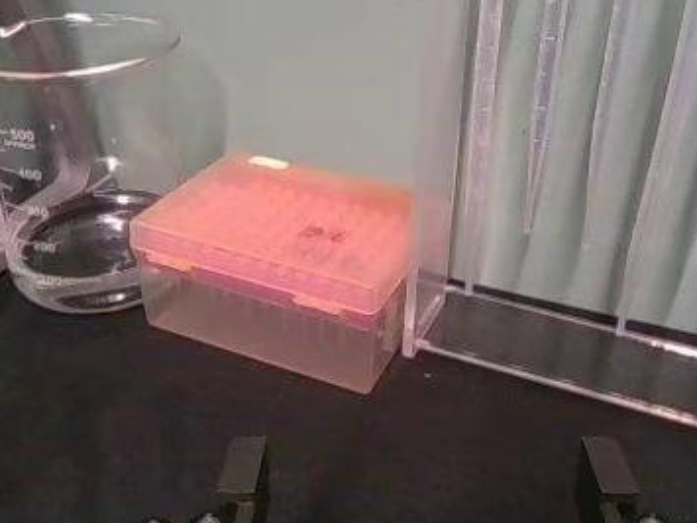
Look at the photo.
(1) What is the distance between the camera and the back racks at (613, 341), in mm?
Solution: Around 351 mm
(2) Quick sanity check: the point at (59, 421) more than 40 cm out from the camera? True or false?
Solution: False
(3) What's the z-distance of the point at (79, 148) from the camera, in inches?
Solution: Around 12.7 in
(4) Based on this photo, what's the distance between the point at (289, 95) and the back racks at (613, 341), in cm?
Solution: Around 19.4 cm
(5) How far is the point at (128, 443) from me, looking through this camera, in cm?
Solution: Around 30.1 cm
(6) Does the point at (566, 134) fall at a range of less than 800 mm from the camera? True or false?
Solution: True
